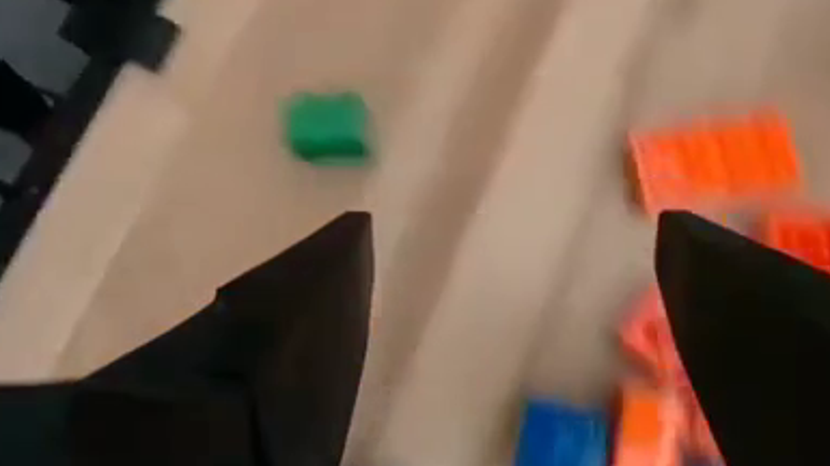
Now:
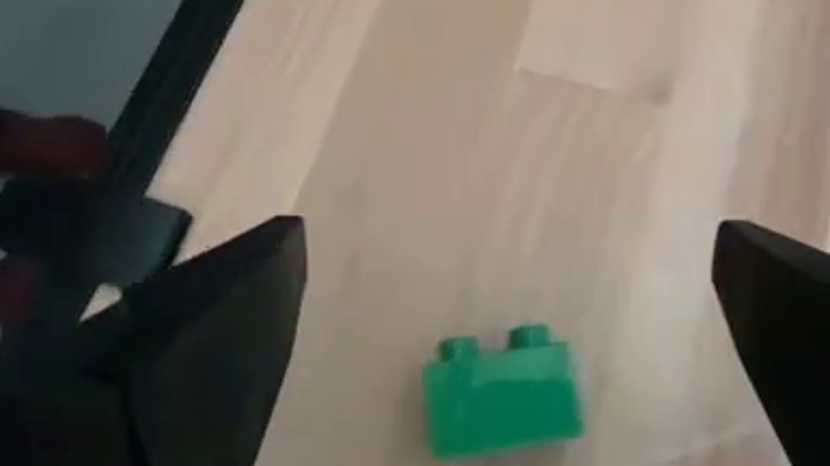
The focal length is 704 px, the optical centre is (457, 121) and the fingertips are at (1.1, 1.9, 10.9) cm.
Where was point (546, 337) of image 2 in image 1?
[361, 102]
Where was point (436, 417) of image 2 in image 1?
[291, 127]
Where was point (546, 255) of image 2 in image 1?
[375, 60]
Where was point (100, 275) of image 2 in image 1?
[126, 56]
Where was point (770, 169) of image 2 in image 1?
[515, 37]
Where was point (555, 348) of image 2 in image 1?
[365, 111]
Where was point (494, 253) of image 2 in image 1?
[351, 60]
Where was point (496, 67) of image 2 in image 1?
out of view
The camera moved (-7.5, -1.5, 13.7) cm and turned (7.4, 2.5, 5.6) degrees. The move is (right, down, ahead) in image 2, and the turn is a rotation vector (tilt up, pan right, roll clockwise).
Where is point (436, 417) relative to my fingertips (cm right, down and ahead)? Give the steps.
Same point in image 1: (291, 127)
Lens distortion: small
Corrected for the turn = (291, 127) rotated by (-7.4, -2.5, -5.6) degrees = (262, 237)
Parallax in y = 237 - 417 = -180 px
Pixels from centre = 237 - 121 = 116 px
Depth = (focal length × move down - pixels from centre × move ahead) / parallax = (704 × (-1.5) - 116 × 13.7) / (-180) = (-1056 - 1589.2) / (-180) = -2645.2 / (-180) = 14.7 cm
Right of the camera = (x - centre x) × depth / focal length = (436 - 457) × 14.7 / 704 = -0.4 cm
Down from the camera = (y - centre y) × depth / focal length = (417 - 121) × 14.7 / 704 = 6.2 cm
From the fingertips = (right, down, depth) - fingertips = (-0.4, 6.2, 14.7) - (1.1, 1.9, 10.9) = (-1.5, 4.3, 3.8) cm
If I closed now, would that point be between the fingertips? no
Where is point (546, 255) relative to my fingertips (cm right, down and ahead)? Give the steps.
Same point in image 1: (375, 60)
Lens distortion: small
Corrected for the turn = (375, 60) rotated by (-7.4, -2.5, -5.6) degrees = (343, 161)
Parallax in x = 343 - 546 = -203 px
Pixels from centre = 343 - 457 = -114 px
Depth = (focal length × move right - pixels from centre × move ahead) / parallax = (704 × (-7.5) - (-114) × 13.7) / (-203) = (-5280 - (-1561.8)) / (-203) = -3718.2 / (-203) = 18.3 cm
Right of the camera = (x - centre x) × depth / focal length = (546 - 457) × 18.3 / 704 = 2.3 cm
Down from the camera = (y - centre y) × depth / focal length = (255 - 121) × 18.3 / 704 = 3.5 cm
From the fingertips = (right, down, depth) - fingertips = (2.3, 3.5, 18.3) - (1.1, 1.9, 10.9) = (1.2, 1.6, 7.4) cm
If I closed now, would that point be between the fingertips? no
